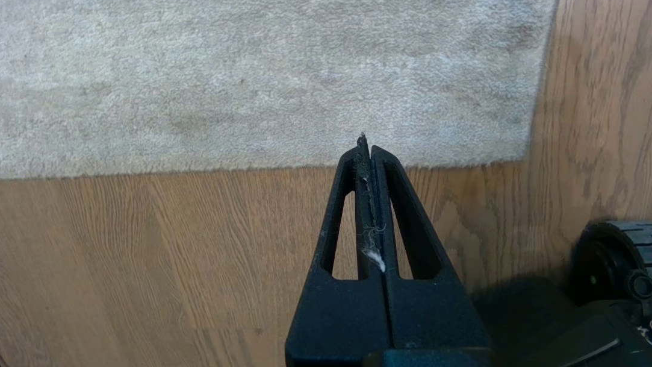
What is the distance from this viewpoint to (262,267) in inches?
22.75

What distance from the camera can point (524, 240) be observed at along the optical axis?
1.764ft

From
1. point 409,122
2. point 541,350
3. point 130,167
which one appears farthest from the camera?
point 130,167

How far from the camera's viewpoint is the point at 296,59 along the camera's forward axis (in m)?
0.44

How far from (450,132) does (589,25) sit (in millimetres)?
185

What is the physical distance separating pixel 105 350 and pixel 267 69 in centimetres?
56.9

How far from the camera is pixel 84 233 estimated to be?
0.57 meters

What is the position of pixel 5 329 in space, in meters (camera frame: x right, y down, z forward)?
(-0.540, 0.246, 0.667)

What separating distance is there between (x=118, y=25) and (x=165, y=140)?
0.450 feet

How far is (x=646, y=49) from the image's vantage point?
1.375 ft

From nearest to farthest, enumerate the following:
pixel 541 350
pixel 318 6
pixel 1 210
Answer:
pixel 541 350 < pixel 318 6 < pixel 1 210

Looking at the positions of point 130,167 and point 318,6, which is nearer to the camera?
point 318,6

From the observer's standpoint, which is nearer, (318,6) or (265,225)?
(318,6)

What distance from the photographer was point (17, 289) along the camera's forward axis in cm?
62.8

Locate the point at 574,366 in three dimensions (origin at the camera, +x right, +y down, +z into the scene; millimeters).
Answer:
(216, 159, 333)

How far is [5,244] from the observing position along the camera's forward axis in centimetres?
59.1

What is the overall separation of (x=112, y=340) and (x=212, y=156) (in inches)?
16.07

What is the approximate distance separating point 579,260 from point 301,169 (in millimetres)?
398

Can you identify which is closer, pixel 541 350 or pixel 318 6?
pixel 541 350

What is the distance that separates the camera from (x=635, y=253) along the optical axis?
1.392 ft

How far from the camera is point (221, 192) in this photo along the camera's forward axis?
0.52 meters

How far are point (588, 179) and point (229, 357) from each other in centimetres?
60.7

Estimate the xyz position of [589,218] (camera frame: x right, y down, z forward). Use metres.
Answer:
(0.356, 0.047, 0.516)
